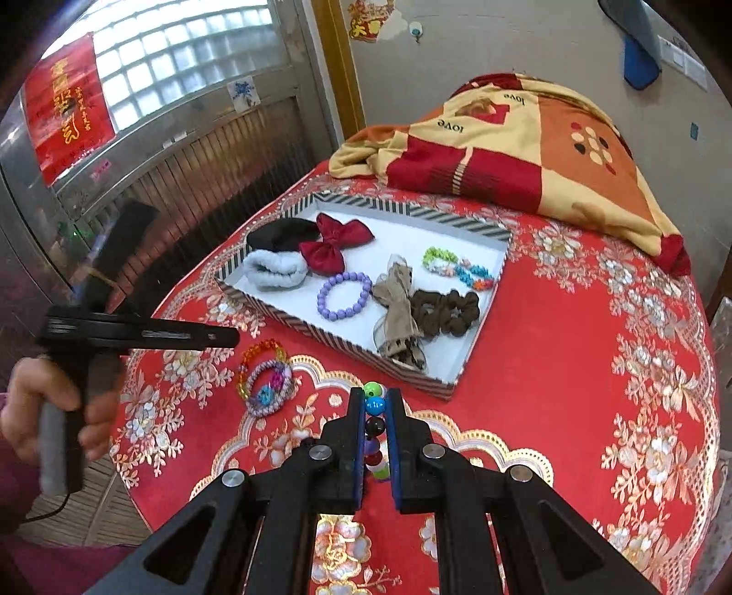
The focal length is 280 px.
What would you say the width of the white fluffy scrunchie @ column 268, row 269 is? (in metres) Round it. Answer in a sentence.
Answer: To grasp the white fluffy scrunchie @ column 268, row 269, the gripper must open about 0.04 metres.
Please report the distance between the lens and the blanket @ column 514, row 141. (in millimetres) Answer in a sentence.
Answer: In camera coordinates, the blanket @ column 514, row 141 has a depth of 386 millimetres.
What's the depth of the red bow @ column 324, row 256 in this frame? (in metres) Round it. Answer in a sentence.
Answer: In camera coordinates, the red bow @ column 324, row 256 has a depth of 0.35 metres.
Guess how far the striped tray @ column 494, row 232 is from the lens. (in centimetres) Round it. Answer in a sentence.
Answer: The distance from the camera to the striped tray @ column 494, row 232 is 32 centimetres.
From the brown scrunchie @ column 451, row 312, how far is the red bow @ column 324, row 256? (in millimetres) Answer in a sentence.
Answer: The 3D distance between the brown scrunchie @ column 451, row 312 and the red bow @ column 324, row 256 comes to 177 millimetres.
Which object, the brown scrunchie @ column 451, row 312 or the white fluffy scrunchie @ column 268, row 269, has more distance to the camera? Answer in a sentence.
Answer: Measured from the camera, the farther of the brown scrunchie @ column 451, row 312 and the white fluffy scrunchie @ column 268, row 269 is the white fluffy scrunchie.
